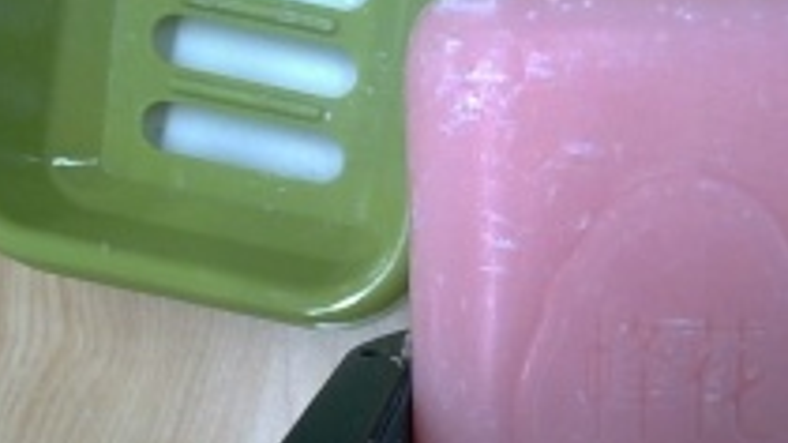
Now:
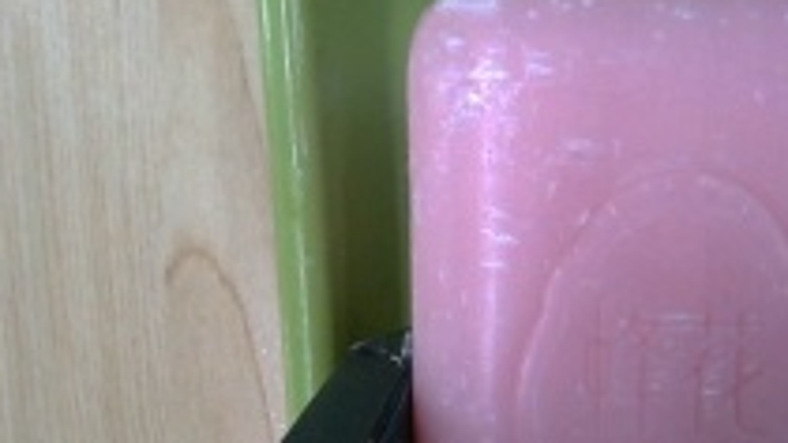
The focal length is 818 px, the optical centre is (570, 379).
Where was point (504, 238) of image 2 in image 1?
moved
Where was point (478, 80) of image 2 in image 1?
moved
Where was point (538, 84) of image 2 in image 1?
moved
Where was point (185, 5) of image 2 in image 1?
out of view
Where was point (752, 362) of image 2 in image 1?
moved
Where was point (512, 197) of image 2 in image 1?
moved
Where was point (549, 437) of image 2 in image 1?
moved
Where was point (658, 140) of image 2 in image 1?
moved
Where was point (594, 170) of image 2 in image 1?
moved
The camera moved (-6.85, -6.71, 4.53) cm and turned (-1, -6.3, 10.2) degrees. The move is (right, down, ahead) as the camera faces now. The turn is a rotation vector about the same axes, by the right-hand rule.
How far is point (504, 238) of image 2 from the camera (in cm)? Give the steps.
Same point in image 1: it moved, so can't triangulate
Estimated depth ≈ 6.8 cm
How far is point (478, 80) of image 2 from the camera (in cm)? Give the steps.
Same point in image 1: it moved, so can't triangulate
Estimated depth ≈ 6.6 cm
